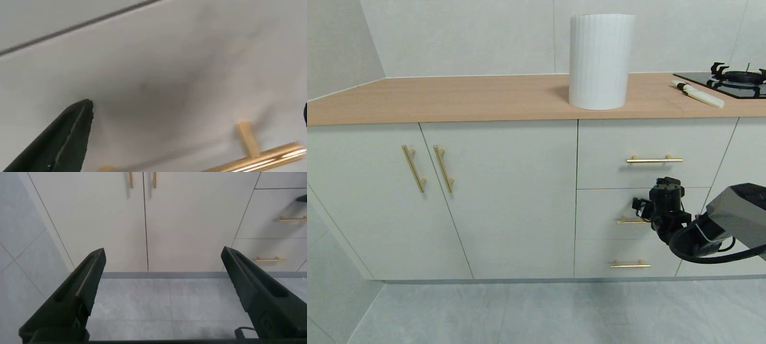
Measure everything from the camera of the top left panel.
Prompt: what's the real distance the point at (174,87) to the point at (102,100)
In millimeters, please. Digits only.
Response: 43

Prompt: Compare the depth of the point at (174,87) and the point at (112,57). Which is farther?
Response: point at (174,87)

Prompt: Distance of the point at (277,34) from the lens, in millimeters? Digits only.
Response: 153

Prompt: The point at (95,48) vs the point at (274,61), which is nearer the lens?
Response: point at (95,48)

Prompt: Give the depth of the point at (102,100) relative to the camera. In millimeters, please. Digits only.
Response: 168

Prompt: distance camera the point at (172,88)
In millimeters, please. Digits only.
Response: 172

